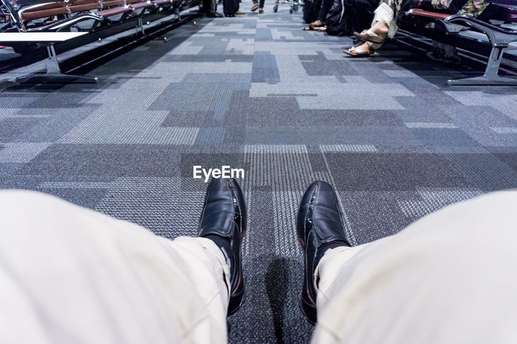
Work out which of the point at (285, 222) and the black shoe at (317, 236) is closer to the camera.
the black shoe at (317, 236)
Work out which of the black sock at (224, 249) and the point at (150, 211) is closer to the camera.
the black sock at (224, 249)
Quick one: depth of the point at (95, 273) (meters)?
0.346 meters
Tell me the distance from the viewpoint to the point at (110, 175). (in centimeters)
98.8 centimeters
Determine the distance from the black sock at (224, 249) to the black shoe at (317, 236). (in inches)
7.0 inches
